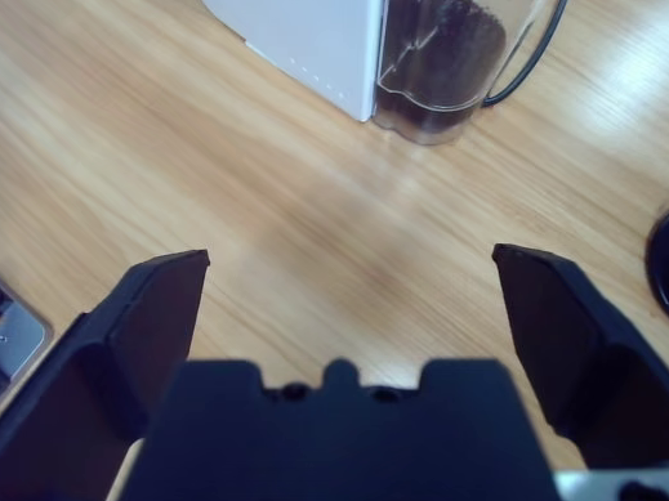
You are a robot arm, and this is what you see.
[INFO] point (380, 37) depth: 9 inches.
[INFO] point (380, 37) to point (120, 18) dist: 10 inches.
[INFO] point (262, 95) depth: 13 inches.
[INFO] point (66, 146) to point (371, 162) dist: 10 inches.
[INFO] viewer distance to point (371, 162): 12 inches.
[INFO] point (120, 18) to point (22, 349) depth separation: 3 inches.
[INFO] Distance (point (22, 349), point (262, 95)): 10 inches.
